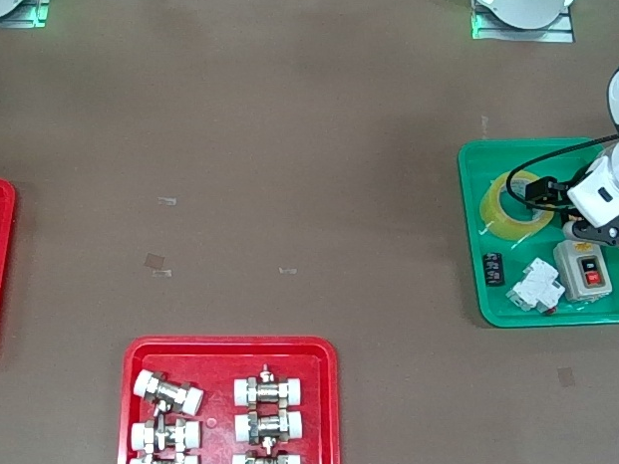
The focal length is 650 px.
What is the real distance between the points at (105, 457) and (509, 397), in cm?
64.3
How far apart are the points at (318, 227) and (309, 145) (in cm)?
15.9
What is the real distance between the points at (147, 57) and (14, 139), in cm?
29.2
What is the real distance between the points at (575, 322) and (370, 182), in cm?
40.7
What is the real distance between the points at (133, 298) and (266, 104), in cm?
43.6
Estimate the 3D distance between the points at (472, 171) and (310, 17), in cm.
43.2
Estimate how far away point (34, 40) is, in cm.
125.3
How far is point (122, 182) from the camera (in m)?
1.160
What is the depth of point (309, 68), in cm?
122.9
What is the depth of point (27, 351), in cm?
106.2
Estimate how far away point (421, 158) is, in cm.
117.3
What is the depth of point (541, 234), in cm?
111.5
